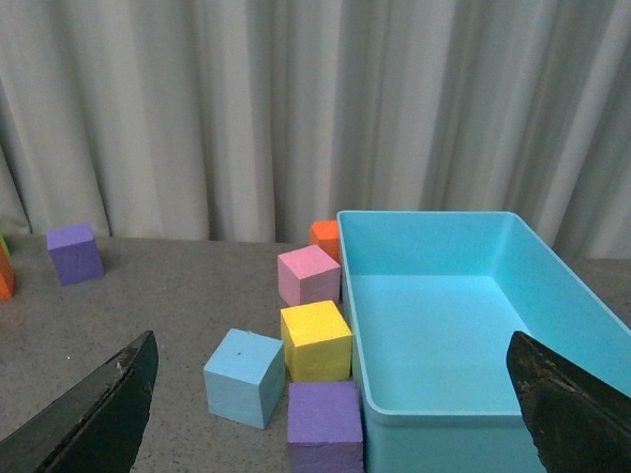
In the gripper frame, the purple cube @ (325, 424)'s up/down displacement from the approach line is 217 millimeters down.
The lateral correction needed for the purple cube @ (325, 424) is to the right.
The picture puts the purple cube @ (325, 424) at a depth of 332 millimeters.
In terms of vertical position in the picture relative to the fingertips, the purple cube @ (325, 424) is further down.
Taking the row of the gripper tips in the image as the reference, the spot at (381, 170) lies above it.
